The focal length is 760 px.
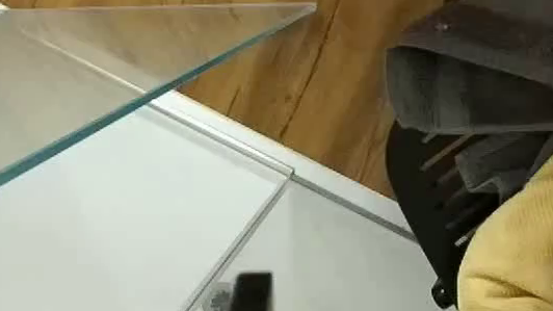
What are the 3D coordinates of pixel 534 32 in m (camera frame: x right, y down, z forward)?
(0.282, -0.134, 0.821)

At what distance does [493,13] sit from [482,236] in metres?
0.26

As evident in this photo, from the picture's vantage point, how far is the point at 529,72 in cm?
81.1

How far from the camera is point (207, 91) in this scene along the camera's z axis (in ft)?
5.36

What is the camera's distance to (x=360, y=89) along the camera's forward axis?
1.53 m

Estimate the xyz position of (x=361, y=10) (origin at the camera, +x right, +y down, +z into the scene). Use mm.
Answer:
(164, -276, 1474)

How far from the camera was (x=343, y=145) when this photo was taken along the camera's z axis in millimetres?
1582

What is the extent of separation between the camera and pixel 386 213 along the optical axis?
5.220ft

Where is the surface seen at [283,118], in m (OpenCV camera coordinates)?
(0.016, -0.077, 1.603)

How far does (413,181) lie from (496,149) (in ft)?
0.41

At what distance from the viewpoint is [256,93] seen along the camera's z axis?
160.2 cm

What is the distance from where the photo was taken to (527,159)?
89.9cm

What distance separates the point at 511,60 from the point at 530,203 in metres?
0.17

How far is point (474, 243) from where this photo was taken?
2.986 ft

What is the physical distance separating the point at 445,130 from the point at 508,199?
0.410 feet

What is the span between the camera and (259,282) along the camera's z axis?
0.15m
